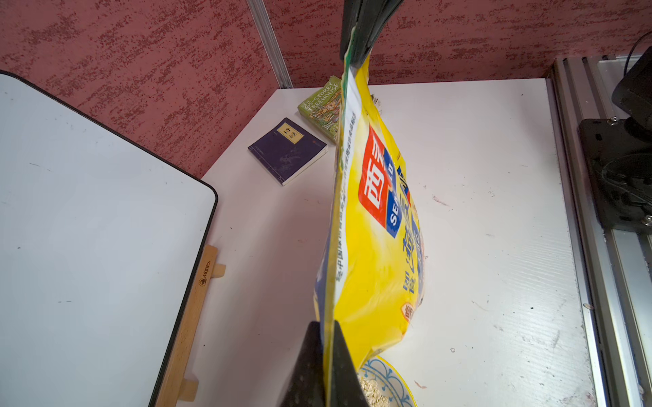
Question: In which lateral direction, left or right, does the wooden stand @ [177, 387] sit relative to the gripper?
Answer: Confirmed: left.

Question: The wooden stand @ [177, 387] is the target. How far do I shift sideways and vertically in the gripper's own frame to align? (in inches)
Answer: Move the gripper 6.6 inches to the left and 8.3 inches down.

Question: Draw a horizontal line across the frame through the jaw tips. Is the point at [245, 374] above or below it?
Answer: In the frame, the point at [245, 374] is below the jaw tips.

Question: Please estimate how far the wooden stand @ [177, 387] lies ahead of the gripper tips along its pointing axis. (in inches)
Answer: Still 3.2 inches.

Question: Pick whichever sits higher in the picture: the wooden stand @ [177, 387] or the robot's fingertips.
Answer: In the picture, the robot's fingertips appear higher than the wooden stand @ [177, 387].

